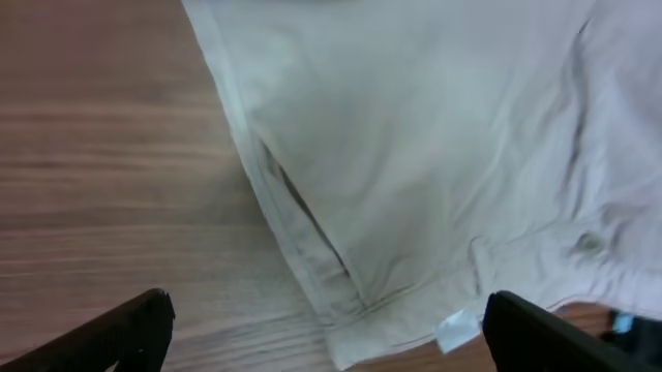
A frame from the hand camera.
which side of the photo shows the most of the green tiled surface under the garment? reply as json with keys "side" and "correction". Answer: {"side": "left", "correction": "the surface is brown wood, not green tile"}
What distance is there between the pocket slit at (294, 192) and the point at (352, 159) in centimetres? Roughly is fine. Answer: 5
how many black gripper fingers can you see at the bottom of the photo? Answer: two
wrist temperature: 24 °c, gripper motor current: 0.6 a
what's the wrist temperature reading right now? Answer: 24 °c
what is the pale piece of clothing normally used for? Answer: wearing on the lower body
